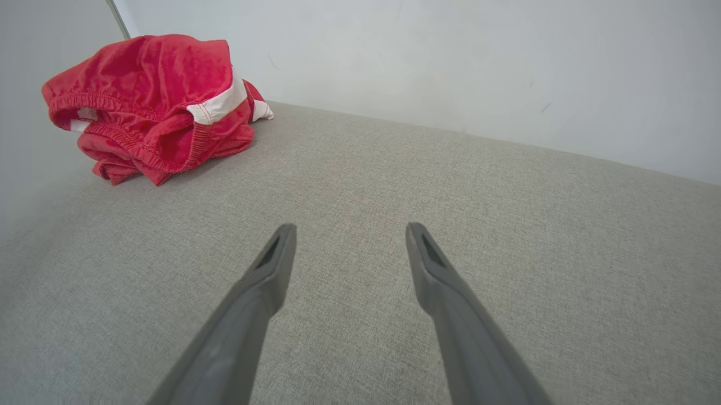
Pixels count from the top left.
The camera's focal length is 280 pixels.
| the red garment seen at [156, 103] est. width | 180mm. |
